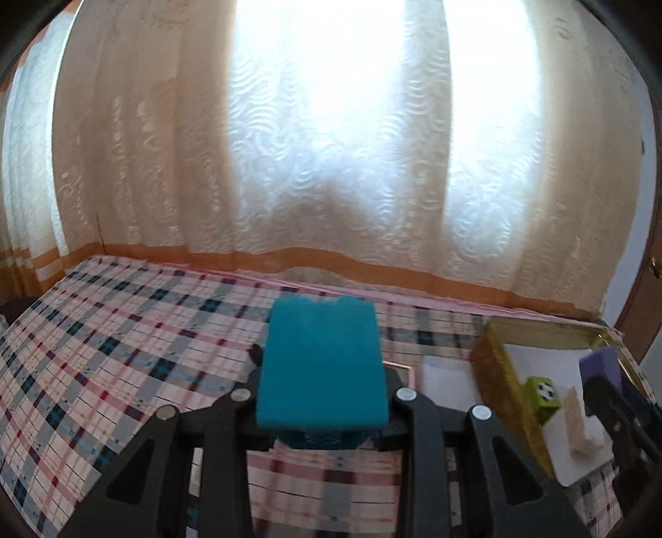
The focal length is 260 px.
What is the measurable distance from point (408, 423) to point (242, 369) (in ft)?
0.583

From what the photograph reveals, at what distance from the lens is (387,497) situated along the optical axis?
0.396 ft

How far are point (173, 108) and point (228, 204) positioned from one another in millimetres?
162

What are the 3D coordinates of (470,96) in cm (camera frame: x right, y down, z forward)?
(17.3, -22.0, 19.9)

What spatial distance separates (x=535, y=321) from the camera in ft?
0.745

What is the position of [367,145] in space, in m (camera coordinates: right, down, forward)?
(0.052, -0.163, 0.265)

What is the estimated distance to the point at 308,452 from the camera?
0.151 metres

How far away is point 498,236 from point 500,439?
0.311 metres

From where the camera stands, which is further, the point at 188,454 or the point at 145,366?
the point at 145,366

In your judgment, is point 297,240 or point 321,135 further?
point 297,240

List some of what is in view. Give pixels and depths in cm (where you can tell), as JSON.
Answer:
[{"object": "teal toy block", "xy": [323, 364], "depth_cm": 7.3}, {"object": "green football block", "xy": [544, 395]}, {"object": "plaid bedspread", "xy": [104, 352]}]

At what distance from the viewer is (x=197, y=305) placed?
28.3 cm

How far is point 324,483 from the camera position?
13.0 centimetres

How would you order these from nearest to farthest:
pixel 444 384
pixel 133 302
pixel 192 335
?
pixel 444 384 → pixel 192 335 → pixel 133 302

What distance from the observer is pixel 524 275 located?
0.310 metres

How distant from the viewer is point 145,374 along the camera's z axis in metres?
0.182

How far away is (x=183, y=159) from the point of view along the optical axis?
10.41 inches

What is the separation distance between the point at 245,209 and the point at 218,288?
0.358 ft
